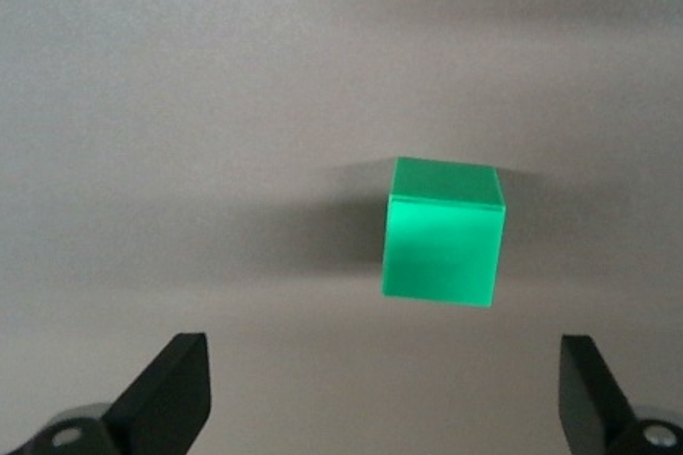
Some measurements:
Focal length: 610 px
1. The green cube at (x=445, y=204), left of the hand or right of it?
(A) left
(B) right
B
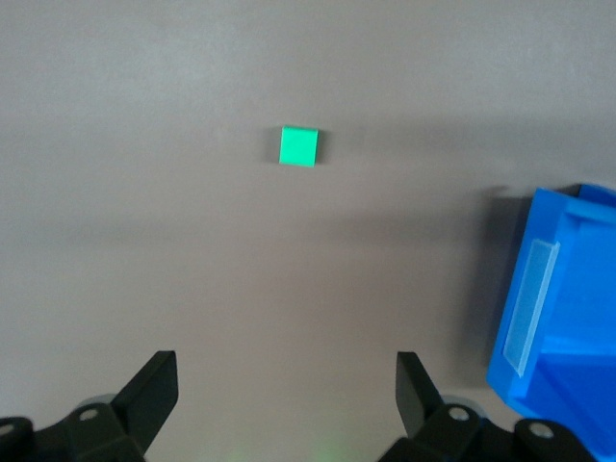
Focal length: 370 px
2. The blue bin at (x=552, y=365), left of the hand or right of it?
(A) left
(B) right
B
